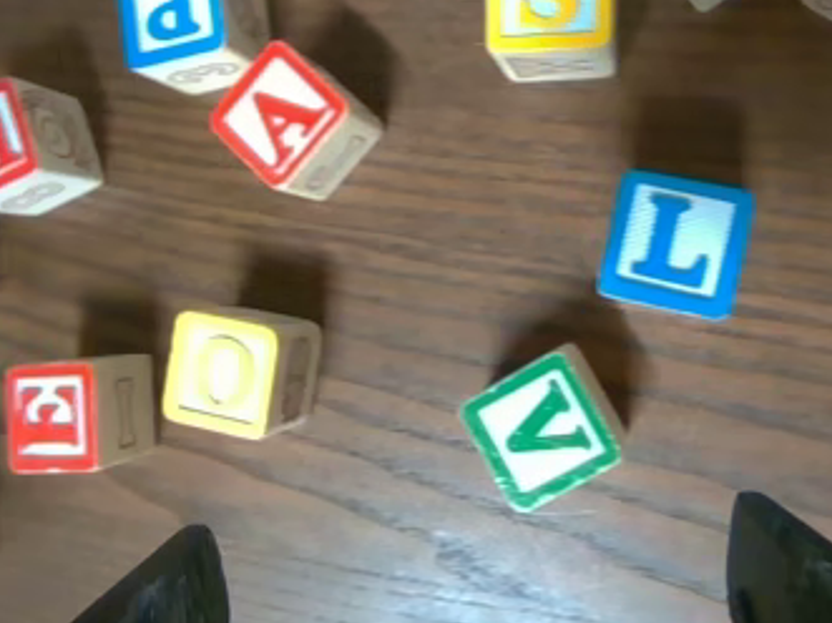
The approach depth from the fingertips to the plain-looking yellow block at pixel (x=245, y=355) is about 112 millimeters.
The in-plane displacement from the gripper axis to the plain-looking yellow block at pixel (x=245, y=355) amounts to 54 millimeters to the left and 35 millimeters down.
